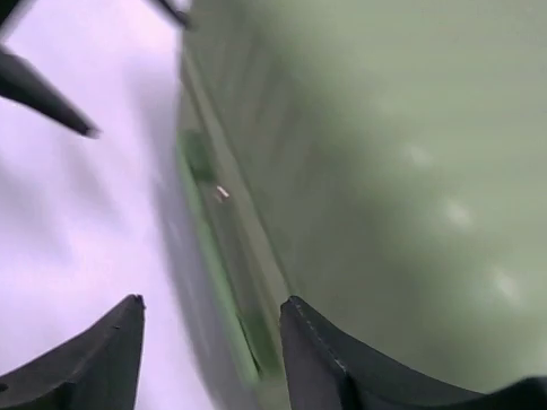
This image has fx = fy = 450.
Prompt: Depth of the luggage at (382, 133) from the viewer? (in cm) No need to be exact. Format: JSON
Response: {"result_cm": 19}

Prompt: Is it a move to the right to line the TCP up with the luggage at (382, 133)? Format: JSON
Response: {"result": true}

